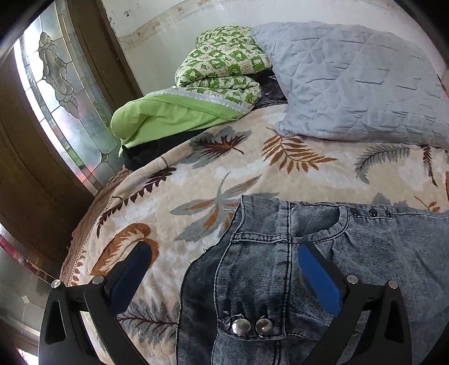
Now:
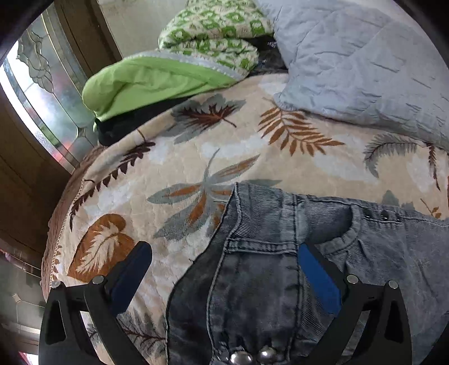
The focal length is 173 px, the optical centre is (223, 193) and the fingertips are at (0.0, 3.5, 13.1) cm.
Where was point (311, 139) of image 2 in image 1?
[306, 158]
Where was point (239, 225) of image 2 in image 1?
[242, 222]
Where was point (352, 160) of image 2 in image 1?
[343, 172]
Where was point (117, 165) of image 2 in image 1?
[143, 186]
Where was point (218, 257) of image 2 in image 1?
[225, 246]
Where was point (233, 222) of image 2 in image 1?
[238, 222]
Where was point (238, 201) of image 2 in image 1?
[242, 207]
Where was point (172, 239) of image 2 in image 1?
[190, 241]
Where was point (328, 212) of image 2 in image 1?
[317, 213]
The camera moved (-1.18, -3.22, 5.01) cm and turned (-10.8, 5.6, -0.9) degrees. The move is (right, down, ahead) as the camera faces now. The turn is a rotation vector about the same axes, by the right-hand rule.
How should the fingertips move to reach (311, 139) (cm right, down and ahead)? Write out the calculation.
Same point in image 1: (306, 158)
Lens distortion: too large to triangulate
Depth by eye ~ 24.1 cm
Right of the camera ~ 14.0 cm
Down from the camera ~ -8.6 cm
From the fingertips = (right, down, depth) - fingertips = (14.0, -8.6, 24.1) - (0.0, 3.5, 13.1) = (14.0, -12.1, 11.0) cm
Between the fingers? no
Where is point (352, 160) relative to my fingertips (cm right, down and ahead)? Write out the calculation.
Same point in image 1: (343, 172)
Lens distortion: too large to triangulate
Depth by eye ~ 21.0 cm
Right of the camera ~ 20.1 cm
Down from the camera ~ -5.1 cm
From the fingertips = (right, down, depth) - fingertips = (20.1, -5.1, 21.0) - (0.0, 3.5, 13.1) = (20.1, -8.6, 7.9) cm
Between the fingers? no
